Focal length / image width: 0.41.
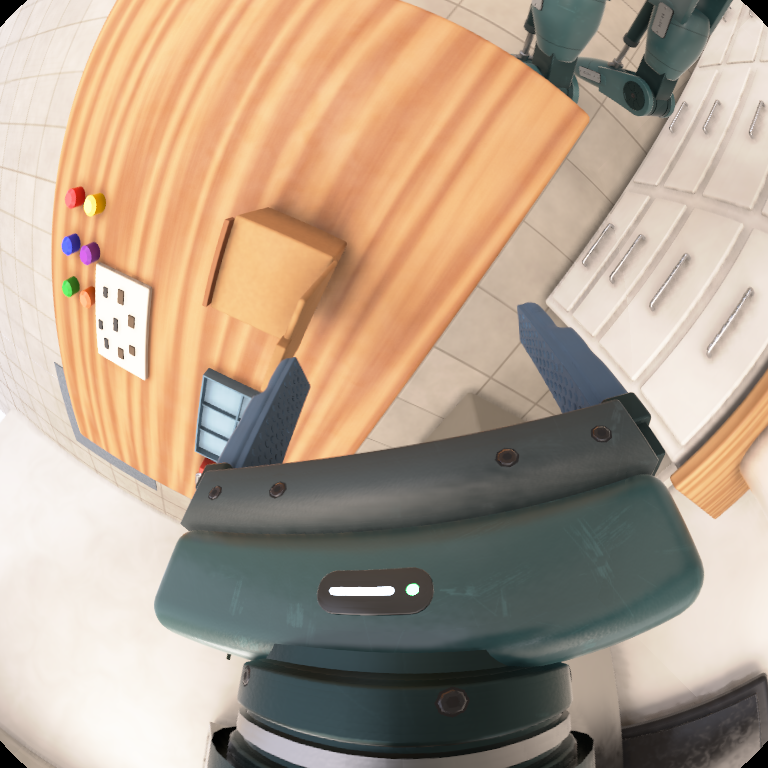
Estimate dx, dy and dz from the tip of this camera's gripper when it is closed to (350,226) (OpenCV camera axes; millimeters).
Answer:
(-43, -131, 122)

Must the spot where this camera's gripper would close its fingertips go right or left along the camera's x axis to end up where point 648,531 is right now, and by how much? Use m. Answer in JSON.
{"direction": "right", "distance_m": 0.031}

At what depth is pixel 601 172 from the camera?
76.7cm

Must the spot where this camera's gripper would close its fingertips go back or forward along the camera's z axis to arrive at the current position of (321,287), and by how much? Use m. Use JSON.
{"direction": "forward", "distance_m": 0.050}

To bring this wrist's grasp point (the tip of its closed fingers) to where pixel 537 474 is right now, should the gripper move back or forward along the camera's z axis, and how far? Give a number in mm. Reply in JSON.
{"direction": "back", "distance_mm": 100}

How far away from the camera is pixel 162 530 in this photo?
90.85 inches

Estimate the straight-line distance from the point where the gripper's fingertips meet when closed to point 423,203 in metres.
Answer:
0.184

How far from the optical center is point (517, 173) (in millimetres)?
230

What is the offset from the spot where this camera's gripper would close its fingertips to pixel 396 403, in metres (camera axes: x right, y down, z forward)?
(0.046, 0.106, 1.277)

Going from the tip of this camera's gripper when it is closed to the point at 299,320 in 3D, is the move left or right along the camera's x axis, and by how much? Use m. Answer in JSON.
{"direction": "left", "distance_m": 0.058}

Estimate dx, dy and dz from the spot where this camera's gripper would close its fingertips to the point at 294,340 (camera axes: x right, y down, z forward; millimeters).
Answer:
(-69, -11, 48)

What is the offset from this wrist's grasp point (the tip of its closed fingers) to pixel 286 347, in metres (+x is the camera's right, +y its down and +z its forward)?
(-0.064, -0.002, 0.013)

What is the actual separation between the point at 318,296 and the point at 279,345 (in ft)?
0.221

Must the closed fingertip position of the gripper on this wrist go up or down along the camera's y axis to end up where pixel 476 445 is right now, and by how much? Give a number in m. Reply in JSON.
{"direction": "down", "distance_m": 0.030}

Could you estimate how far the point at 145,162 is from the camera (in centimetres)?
21.7

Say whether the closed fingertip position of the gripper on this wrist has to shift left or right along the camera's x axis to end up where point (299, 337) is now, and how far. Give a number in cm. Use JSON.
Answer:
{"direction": "left", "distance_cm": 7.4}

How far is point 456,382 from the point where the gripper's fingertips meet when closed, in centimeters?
123.0

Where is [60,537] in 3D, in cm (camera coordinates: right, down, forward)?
(-299.6, 142.2, 155.3)

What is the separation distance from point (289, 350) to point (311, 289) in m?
0.047
